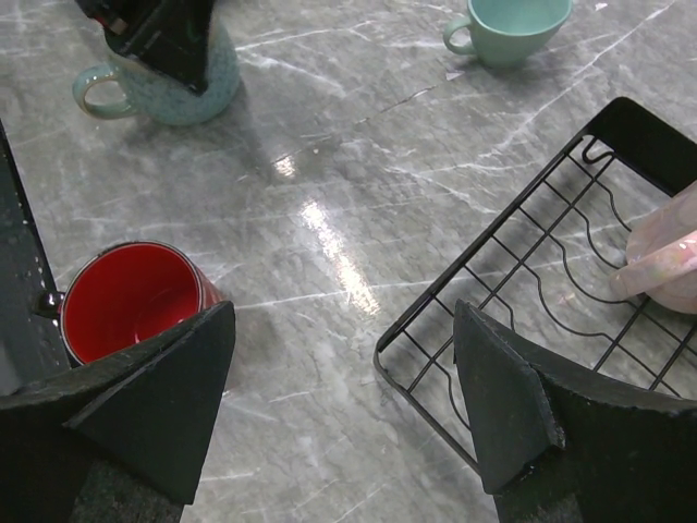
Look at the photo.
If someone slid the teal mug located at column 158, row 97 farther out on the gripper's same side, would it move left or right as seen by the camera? left
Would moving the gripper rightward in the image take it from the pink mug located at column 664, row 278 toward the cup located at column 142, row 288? no
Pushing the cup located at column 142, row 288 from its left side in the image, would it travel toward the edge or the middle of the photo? the middle
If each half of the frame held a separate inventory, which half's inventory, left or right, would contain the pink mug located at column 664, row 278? right
